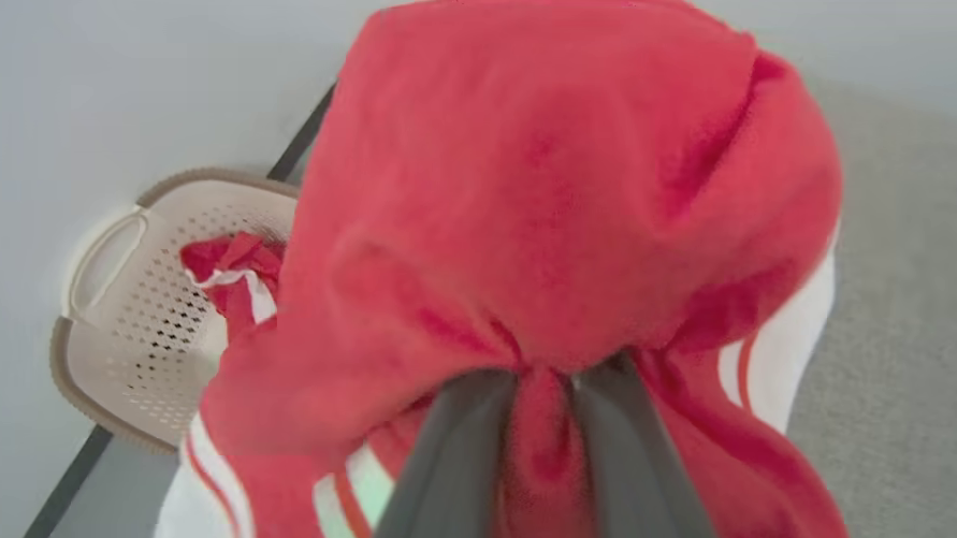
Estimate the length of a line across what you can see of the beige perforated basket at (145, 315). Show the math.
Real span ~ 25.2 cm
Edge pixels: (91, 420), (222, 168)
Span in the image = sqrt((222 - 91)**2 + (420 - 168)**2) = 284 px
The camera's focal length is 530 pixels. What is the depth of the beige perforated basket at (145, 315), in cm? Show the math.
Depth = focal length * real span / span in the image = 530 * 25.2 / 284 = 47.0 cm
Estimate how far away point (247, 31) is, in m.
0.531
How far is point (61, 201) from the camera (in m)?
0.427
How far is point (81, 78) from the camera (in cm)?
40.3
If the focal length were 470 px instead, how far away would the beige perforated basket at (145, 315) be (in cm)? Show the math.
Depth = focal length * real span / span in the image = 470 * 25.2 / 284 = 41.7 cm
